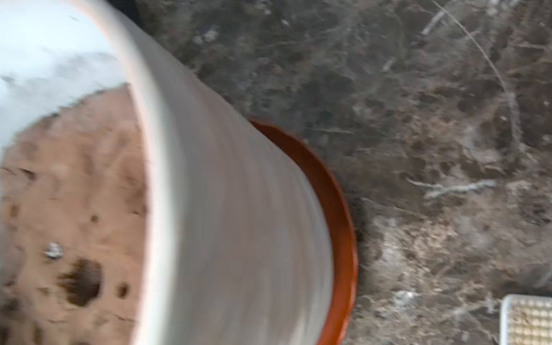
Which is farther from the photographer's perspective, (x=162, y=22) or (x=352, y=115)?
(x=162, y=22)

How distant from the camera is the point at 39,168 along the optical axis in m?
0.23

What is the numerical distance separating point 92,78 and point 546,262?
0.28 metres

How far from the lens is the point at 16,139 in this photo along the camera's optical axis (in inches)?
9.40

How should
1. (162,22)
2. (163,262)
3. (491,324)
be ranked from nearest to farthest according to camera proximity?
(163,262)
(491,324)
(162,22)

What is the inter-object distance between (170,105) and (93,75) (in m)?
0.12

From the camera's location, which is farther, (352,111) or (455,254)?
(352,111)

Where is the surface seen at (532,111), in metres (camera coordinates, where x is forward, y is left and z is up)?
(0.211, -0.171, 0.039)

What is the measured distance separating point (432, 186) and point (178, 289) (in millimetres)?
192

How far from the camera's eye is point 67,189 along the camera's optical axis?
217mm

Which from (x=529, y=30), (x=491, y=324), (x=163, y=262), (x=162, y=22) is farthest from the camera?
(x=162, y=22)

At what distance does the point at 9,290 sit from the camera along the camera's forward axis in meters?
0.23

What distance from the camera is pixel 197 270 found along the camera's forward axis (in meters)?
0.11

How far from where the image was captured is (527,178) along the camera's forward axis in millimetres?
204

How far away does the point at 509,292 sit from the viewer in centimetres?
19.4

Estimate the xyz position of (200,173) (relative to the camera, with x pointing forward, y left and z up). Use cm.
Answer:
(11.9, 2.2, -0.1)

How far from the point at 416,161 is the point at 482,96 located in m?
0.06

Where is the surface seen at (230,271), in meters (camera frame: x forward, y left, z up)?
(0.125, 0.015, -0.033)

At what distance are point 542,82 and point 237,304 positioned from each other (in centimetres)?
23.3

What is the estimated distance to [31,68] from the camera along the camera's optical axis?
0.21m

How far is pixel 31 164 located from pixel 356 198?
19.6cm

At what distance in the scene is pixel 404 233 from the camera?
237 millimetres
